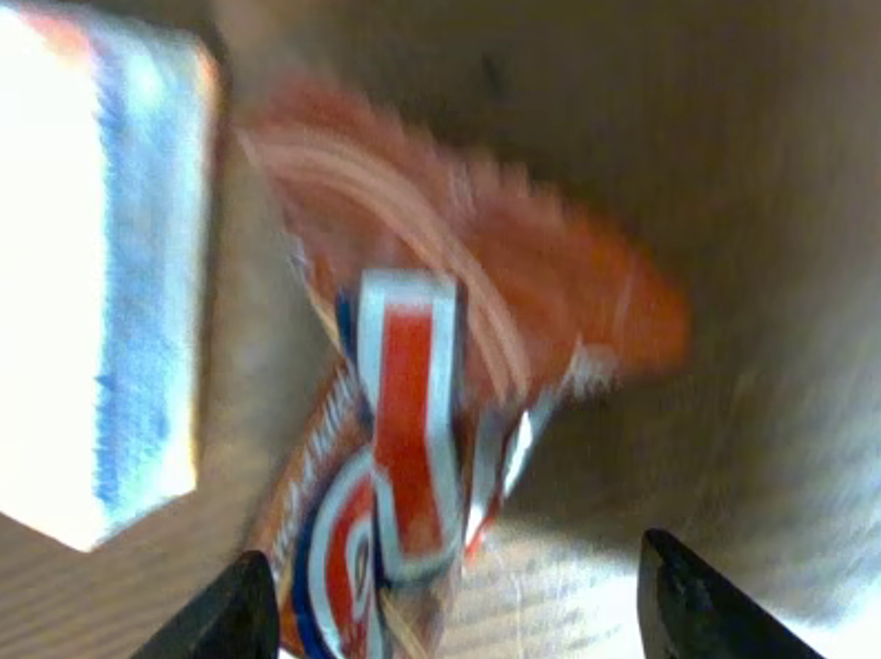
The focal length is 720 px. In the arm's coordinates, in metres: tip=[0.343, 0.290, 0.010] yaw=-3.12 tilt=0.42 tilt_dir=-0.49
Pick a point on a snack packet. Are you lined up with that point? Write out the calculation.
Snack packet: at (498, 307)
Where the gripper would land: (483, 544)
Gap right in the image ~ 0.008 m
Gap up in the image ~ 0.042 m
Image right, in the arm's axes = (cos(yaw), sin(yaw)) = (cos(-3.12), sin(-3.12)) = (-1.000, -0.022)
Image up, in the arm's axes = (-sin(yaw), cos(yaw)) = (0.022, -1.000)
Move = gap right * image right + gap up * image up = 0.008 * (-1.000, -0.022) + 0.042 * (0.022, -1.000) = (-0.007, -0.042) m
New position = tip + move = (0.343, 0.290) + (-0.007, -0.042) = (0.336, 0.248) m
Distance to move = sqrt((-0.007)**2 + (-0.042)**2) = 0.043 m
Lined up (within 0.02 m)? 0.043 >= 0.02, so no
